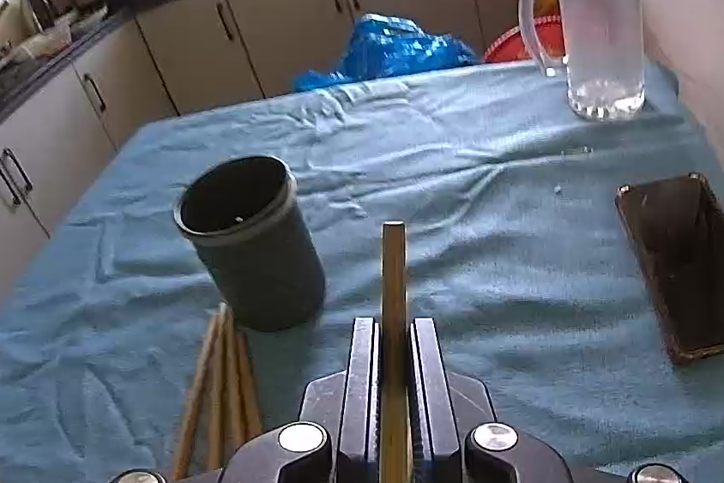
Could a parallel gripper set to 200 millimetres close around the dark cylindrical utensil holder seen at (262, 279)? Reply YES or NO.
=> YES.
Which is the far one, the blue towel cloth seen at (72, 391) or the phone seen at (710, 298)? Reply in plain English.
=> Checking the blue towel cloth seen at (72, 391) against the phone seen at (710, 298), the farther from the camera turns out to be the blue towel cloth.
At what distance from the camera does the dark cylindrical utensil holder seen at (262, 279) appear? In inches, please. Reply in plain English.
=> The dark cylindrical utensil holder seen at (262, 279) sits 13.1 inches from the camera.
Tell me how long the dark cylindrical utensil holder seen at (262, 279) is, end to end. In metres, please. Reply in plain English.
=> The physical length of the dark cylindrical utensil holder seen at (262, 279) comes to roughly 0.125 metres.
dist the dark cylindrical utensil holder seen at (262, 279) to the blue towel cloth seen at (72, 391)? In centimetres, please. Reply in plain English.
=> As the crow flies, the dark cylindrical utensil holder seen at (262, 279) to the blue towel cloth seen at (72, 391) is 20.1 centimetres.
